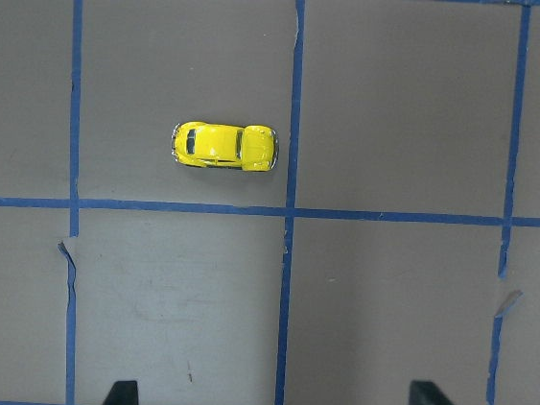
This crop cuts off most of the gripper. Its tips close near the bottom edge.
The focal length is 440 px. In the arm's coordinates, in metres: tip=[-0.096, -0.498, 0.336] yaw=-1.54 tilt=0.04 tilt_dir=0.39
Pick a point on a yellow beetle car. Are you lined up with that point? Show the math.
Yellow beetle car: at (201, 144)
Where the gripper would land: (252, 263)
Gap right in the picture: about -0.051 m
Gap up in the picture: about 0.129 m
Picture right, in the arm's axes = (cos(yaw), sin(yaw)) = (cos(-1.54), sin(-1.54)) = (0.031, -1.000)
Picture up, in the arm's axes = (-sin(yaw), cos(yaw)) = (1.000, 0.031)
Move = gap right * picture right + gap up * picture up = -0.051 * (0.031, -1.000) + 0.129 * (1.000, 0.031) = (0.127, 0.055) m
Goal = tip + move = (-0.096, -0.498) + (0.127, 0.055) = (0.031, -0.443) m
Distance to move = sqrt(0.127^2 + 0.055^2) = 0.138 m
Lined up (within 0.02 m)? 0.138 >= 0.02, so no
